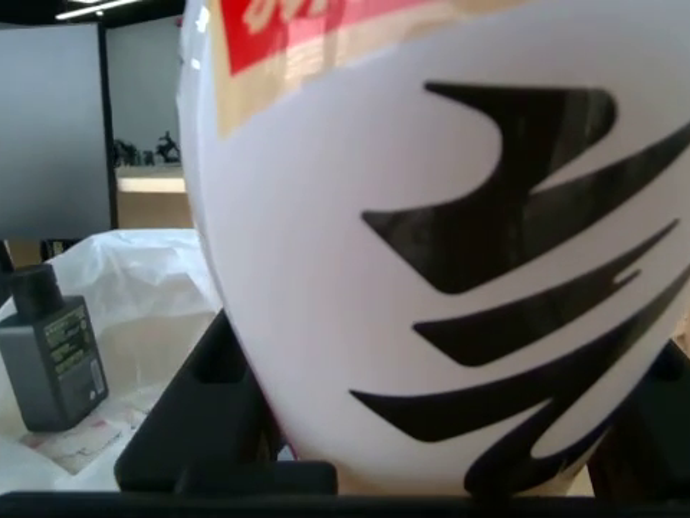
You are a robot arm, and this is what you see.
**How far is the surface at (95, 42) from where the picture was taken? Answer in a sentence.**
It's roughly 0.671m from the lens.

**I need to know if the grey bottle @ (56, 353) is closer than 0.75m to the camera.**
yes

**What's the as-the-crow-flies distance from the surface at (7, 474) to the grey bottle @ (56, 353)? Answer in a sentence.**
It comes to 0.090m.

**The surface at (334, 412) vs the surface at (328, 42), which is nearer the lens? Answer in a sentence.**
That would be the surface at (328, 42).

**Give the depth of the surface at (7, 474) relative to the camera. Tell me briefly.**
About 0.368m from the camera.

